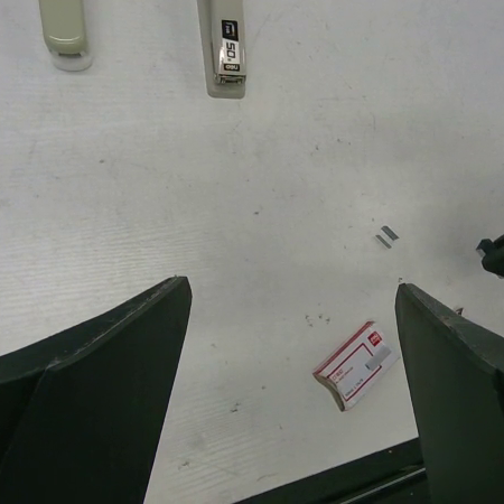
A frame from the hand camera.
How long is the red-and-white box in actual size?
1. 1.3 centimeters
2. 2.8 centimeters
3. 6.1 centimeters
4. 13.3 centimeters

3. 6.1 centimeters

